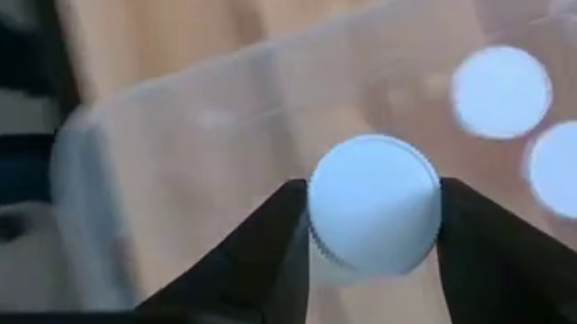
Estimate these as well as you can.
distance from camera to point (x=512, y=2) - 20.2 cm
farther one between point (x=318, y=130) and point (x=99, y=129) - point (x=99, y=129)
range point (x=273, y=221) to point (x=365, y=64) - 15.0 cm
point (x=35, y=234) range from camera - 130.6 cm
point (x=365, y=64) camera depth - 22.3 cm
